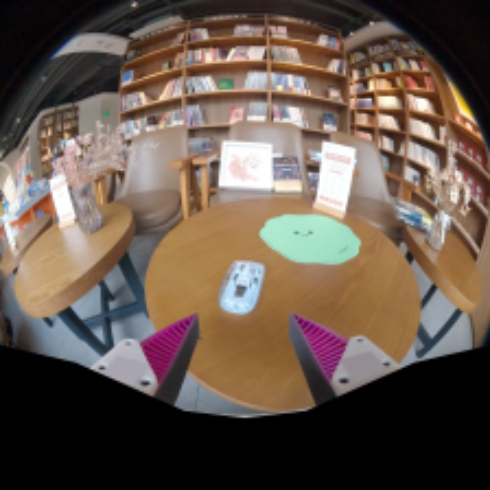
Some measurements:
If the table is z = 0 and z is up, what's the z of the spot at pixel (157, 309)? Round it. around 0.00 m
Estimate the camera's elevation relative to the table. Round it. around 0.23 m
